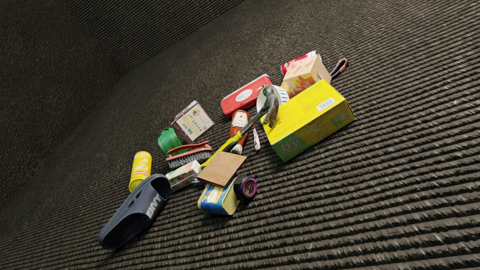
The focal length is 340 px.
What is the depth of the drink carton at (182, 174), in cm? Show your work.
Opposite edges: (168, 179), (199, 164)
Real size across the view ≈ 10.7 cm
Size in the image = sqrt((199 - 168)^2 + (179 - 164)^2) = 34 px
Distance from the camera = focal length * real size / size in the image = 340 * 10.7 / 34 = 107.0 cm
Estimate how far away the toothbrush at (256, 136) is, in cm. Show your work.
Opposite edges: (254, 124), (258, 151)
Real size across the view ≈ 8.4 cm
Size in the image = sqrt((258 - 254)^2 + (151 - 124)^2) = 27 px
Distance from the camera = focal length * real size / size in the image = 340 * 8.4 / 27 = 105.8 cm
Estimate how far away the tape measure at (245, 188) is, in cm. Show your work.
Opposite edges: (242, 175), (242, 201)
Real size across the view ≈ 6.2 cm
Size in the image = 201 - 175 = 26 px
Distance from the camera = focal length * real size / size in the image = 340 * 6.2 / 26 = 81.1 cm
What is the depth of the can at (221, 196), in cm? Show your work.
Opposite edges: (197, 201), (239, 201)
Real size across the view ≈ 10.5 cm
Size in the image = 239 - 197 = 42 px
Distance from the camera = focal length * real size / size in the image = 340 * 10.5 / 42 = 85.0 cm
